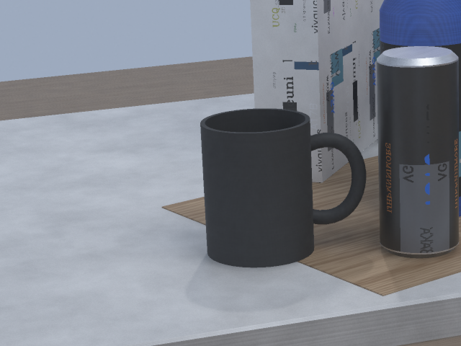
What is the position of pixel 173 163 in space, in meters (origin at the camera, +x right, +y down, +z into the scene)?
(-0.050, -0.008, 1.158)

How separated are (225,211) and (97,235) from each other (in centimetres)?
13.1

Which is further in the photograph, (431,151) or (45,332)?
(431,151)

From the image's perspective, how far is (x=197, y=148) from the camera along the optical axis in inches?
47.60

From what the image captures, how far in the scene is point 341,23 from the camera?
1092mm

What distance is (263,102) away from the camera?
1.07m

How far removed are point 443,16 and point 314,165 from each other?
0.19 metres

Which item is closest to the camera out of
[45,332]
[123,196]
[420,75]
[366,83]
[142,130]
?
[45,332]

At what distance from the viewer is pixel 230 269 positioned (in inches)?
34.88

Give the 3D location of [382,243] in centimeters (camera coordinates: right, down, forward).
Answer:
(10.2, 4.7, 89.9)

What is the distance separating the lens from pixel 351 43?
1.12 meters

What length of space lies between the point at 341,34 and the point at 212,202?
10.35 inches

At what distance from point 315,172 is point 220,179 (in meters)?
0.21

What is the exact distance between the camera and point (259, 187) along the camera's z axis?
869 millimetres

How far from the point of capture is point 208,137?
87.8 centimetres

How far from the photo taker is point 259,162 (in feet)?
2.84

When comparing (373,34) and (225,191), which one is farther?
(373,34)
